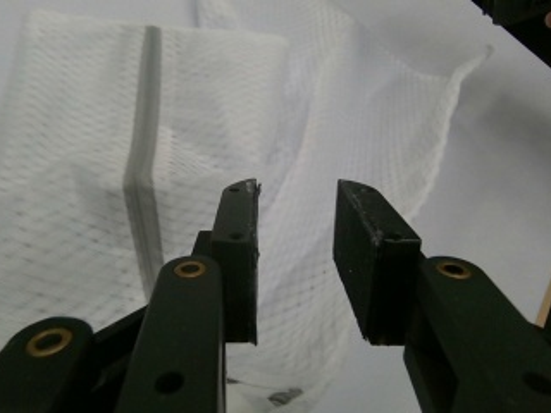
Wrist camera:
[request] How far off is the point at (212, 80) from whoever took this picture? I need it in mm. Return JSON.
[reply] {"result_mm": 252}
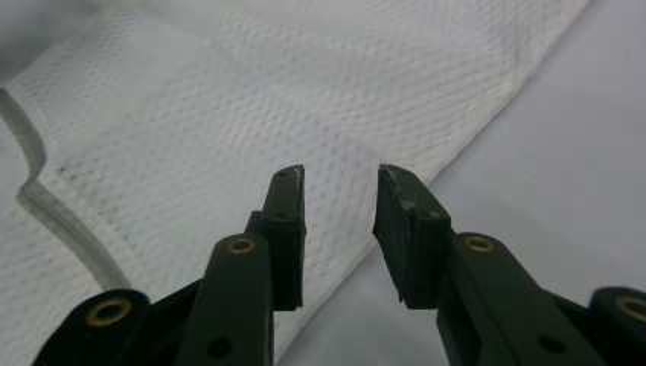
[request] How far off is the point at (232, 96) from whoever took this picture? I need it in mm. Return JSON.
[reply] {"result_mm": 199}
